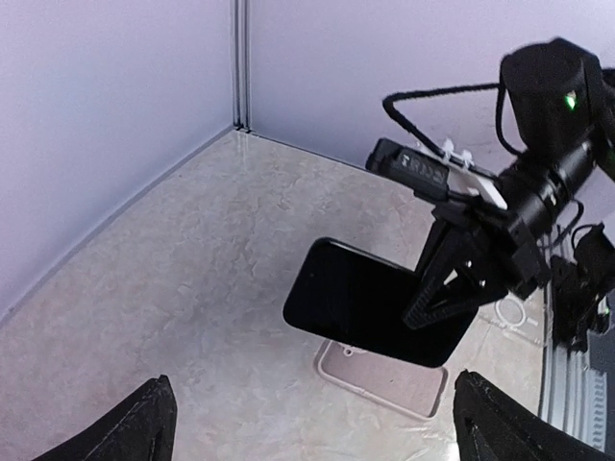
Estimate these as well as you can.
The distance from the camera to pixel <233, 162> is 652 millimetres.
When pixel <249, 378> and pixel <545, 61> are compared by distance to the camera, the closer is pixel <545, 61>.
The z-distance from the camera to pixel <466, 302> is 222 millimetres.
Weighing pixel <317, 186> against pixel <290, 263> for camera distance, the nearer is pixel <290, 263>.
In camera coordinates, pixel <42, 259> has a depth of 425 millimetres.
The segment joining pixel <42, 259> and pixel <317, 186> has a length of 495 millimetres.
